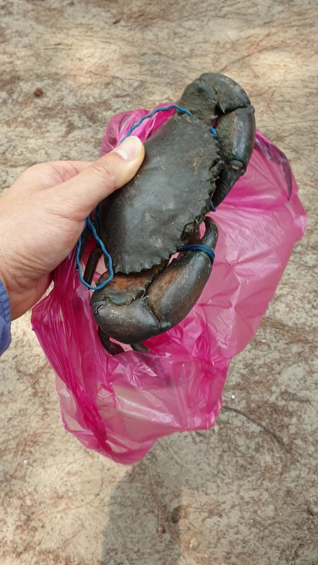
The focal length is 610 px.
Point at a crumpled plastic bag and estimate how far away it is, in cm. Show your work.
Position in the image: (193, 344)
Edges: (82, 443), (286, 160)
Size in pixels = sqrt((286 - 82)^2 + (443 - 160)^2) = 349 px
True size: about 26.3 cm
Depth = focal length * true size / size in pixels = 610 * 26.3 / 349 = 46.0 cm
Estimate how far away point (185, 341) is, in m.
0.463
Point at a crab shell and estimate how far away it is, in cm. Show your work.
Position in the image: (161, 197)
Edges: (116, 272), (205, 124)
Size in pixels = sqrt((205 - 116)^2 + (272 - 124)^2) = 173 px
True size: about 11.9 cm
Depth = focal length * true size / size in pixels = 610 * 11.9 / 173 = 42.0 cm
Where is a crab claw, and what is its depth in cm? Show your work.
Position in the image: (231, 130)
Edges: (223, 199), (230, 78)
Size in pixels = sqrt((230 - 223)^2 + (199 - 78)^2) = 121 px
True size: about 8.8 cm
Depth = focal length * true size / size in pixels = 610 * 8.8 / 121 = 44.4 cm
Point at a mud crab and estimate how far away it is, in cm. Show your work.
Position in the image: (169, 215)
Edges: (110, 353), (228, 77)
Size in pixels = sqrt((228 - 110)^2 + (353 - 77)^2) = 300 px
True size: about 20.6 cm
Depth = focal length * true size / size in pixels = 610 * 20.6 / 300 = 41.9 cm
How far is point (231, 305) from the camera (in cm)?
47.1
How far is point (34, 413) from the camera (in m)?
0.582
